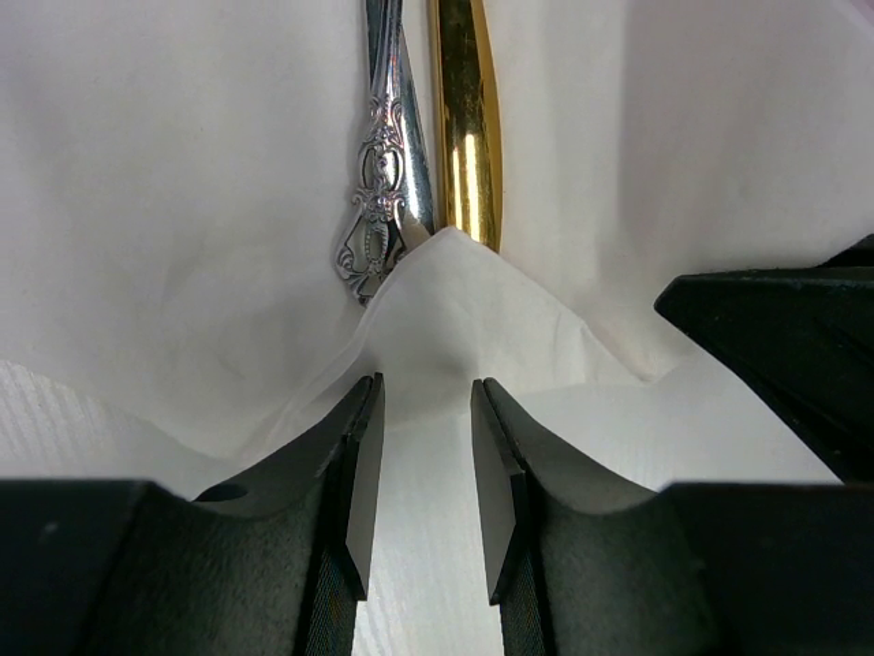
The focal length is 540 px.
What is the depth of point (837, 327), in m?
0.119
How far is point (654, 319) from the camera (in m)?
0.183
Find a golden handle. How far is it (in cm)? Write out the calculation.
Position in the image: (466, 94)
Endpoints: (437, 126), (499, 124)
Size in pixels = sqrt((499 - 437)^2 + (126 - 124)^2) = 62 px
Physical size: about 1.7 cm
Distance = focal length * physical size / size in pixels = 540 * 1.7 / 62 = 14.8 cm
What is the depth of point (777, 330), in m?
0.128
